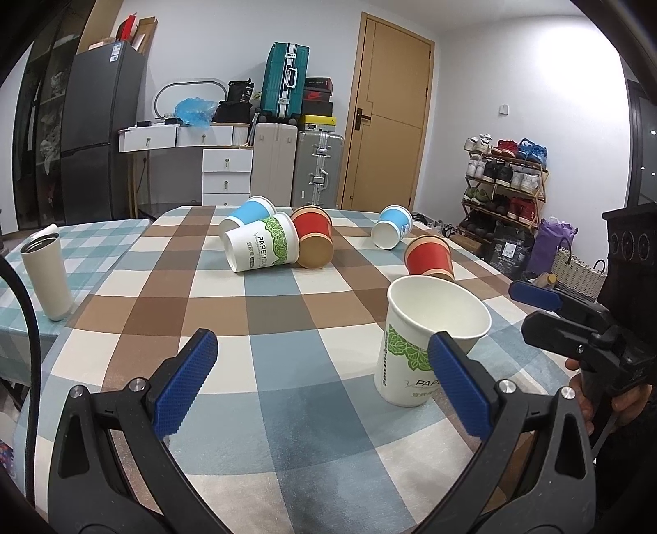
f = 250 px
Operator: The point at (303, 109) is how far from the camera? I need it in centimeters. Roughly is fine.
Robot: 166
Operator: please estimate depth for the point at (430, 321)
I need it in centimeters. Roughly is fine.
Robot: 18
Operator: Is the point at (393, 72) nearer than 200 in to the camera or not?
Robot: Yes.
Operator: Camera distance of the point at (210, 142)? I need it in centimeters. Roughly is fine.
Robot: 144
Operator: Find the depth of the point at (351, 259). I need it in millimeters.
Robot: 407
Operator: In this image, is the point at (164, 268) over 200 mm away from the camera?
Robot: Yes.
